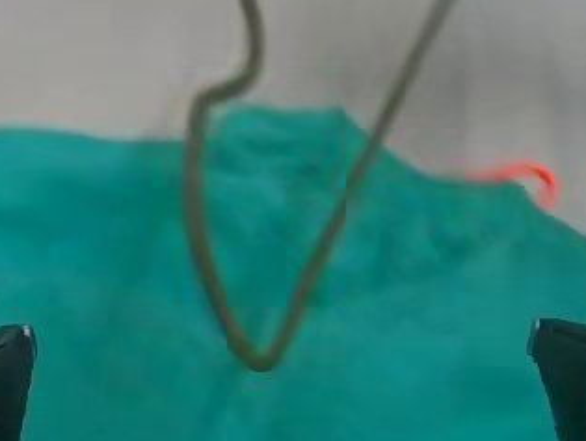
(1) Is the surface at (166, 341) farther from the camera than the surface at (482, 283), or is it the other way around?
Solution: The surface at (482, 283)
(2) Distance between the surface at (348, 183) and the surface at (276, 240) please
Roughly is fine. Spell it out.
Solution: Forty-eight millimetres
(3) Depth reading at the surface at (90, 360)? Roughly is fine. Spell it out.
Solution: Two hundred twenty-four millimetres
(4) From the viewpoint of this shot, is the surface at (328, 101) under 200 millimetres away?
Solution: No
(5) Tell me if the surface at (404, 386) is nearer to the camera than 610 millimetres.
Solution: Yes
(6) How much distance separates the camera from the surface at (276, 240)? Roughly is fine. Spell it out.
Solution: Two hundred seventy-five millimetres
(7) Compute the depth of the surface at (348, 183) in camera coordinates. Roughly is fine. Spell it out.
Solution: Three hundred six millimetres
